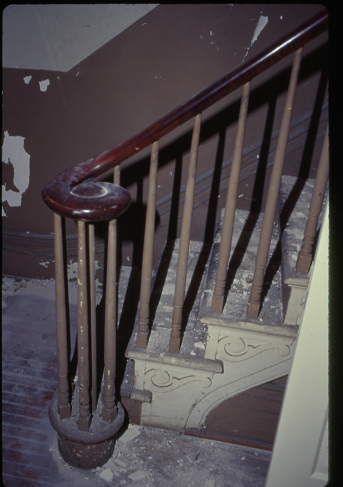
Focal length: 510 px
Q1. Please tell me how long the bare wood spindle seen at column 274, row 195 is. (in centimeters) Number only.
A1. 84

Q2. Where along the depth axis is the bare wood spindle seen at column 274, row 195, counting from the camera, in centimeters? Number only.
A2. 155

